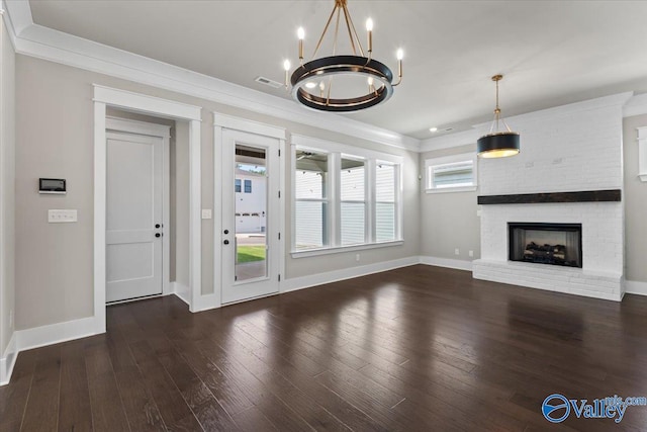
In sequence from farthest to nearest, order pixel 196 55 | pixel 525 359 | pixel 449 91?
pixel 449 91, pixel 196 55, pixel 525 359

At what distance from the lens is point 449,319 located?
138 inches

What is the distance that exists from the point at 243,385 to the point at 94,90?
3281 millimetres

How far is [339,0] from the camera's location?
2.10 metres

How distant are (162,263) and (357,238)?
11.4 ft

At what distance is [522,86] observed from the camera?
13.6 ft

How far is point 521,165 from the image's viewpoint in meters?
5.50

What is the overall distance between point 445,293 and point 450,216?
2.63 m

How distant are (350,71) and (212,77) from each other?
2.65m

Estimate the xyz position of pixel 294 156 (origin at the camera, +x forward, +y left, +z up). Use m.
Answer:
(4.85, 0.47, 0.98)

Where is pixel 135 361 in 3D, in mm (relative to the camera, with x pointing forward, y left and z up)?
(2535, 1615, -1253)

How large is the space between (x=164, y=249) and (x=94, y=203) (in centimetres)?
156

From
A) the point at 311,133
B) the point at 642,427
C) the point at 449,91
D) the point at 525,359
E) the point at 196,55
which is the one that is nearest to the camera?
the point at 642,427

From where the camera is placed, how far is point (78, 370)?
7.82 feet

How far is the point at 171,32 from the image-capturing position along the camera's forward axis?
2.88 metres

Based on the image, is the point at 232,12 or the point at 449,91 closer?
the point at 232,12

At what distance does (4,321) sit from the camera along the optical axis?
226 centimetres

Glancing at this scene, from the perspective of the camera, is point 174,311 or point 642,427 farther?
point 174,311

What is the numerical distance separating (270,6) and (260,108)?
1947 millimetres

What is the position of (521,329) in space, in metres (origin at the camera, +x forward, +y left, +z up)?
(3.21, -2.15, -1.23)

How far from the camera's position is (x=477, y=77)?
3.85 m

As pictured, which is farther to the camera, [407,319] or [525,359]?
[407,319]

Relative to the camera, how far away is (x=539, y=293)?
15.1 feet
